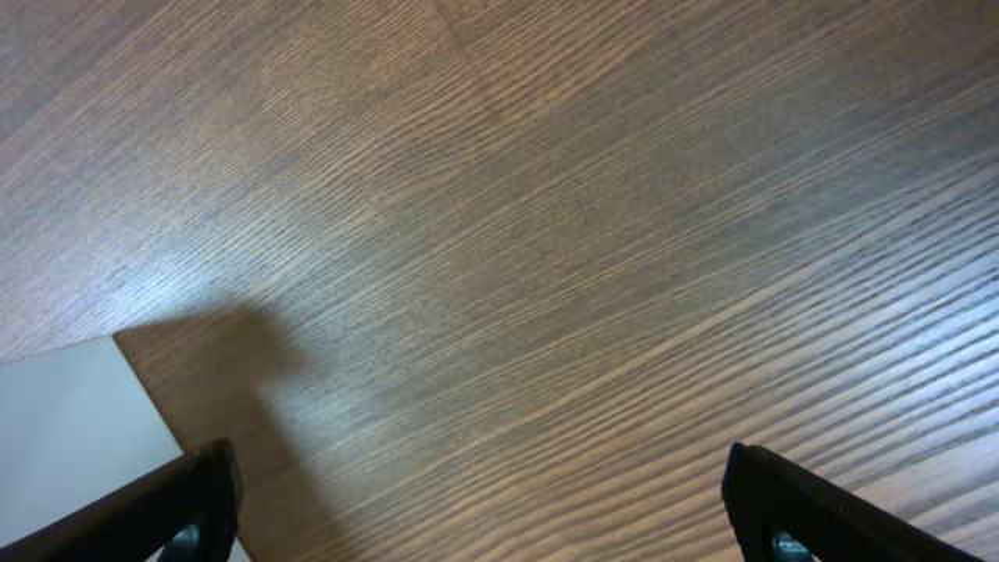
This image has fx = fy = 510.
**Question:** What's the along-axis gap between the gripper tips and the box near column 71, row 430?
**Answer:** Around 4.4 in forward.

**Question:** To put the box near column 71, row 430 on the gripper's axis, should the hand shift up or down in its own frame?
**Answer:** It's down.

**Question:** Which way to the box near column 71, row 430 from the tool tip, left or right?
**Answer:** From what I can see, left.

